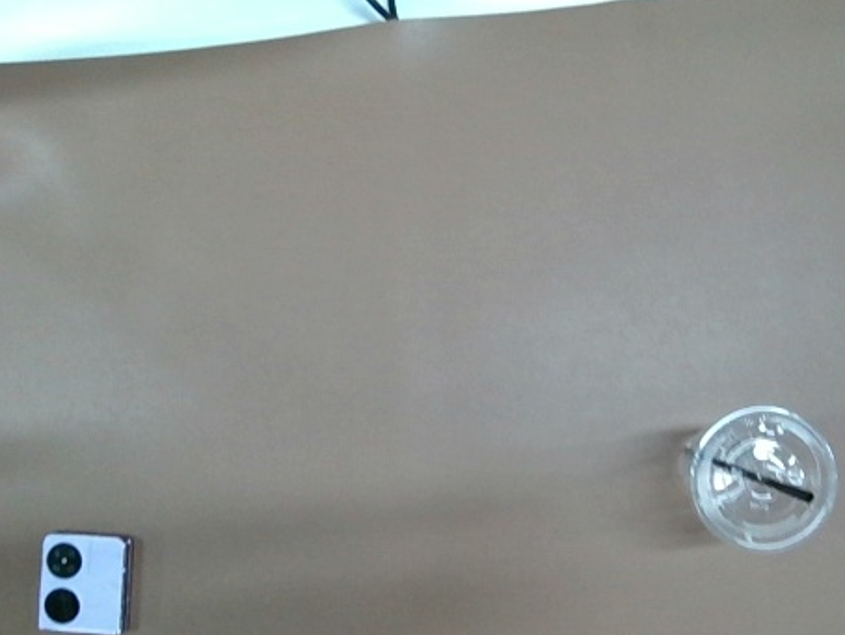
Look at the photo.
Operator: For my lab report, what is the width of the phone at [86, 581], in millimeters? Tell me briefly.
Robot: About 79 mm across.
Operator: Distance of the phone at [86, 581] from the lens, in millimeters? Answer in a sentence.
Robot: The phone at [86, 581] sits about 626 mm away.
